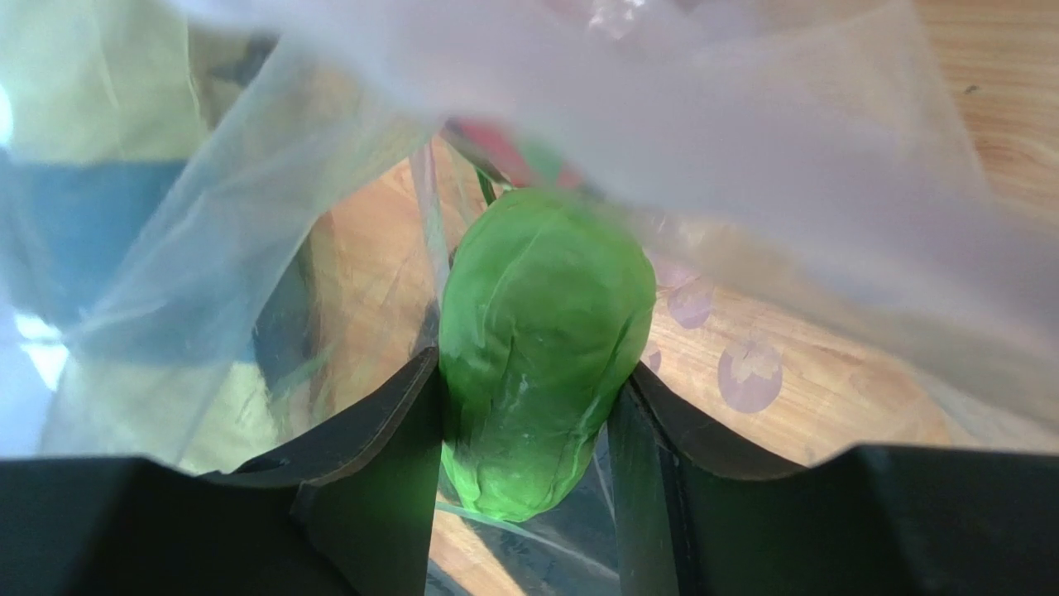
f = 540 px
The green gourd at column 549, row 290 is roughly 1.7 inches across.
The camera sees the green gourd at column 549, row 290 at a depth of 4.3 inches.
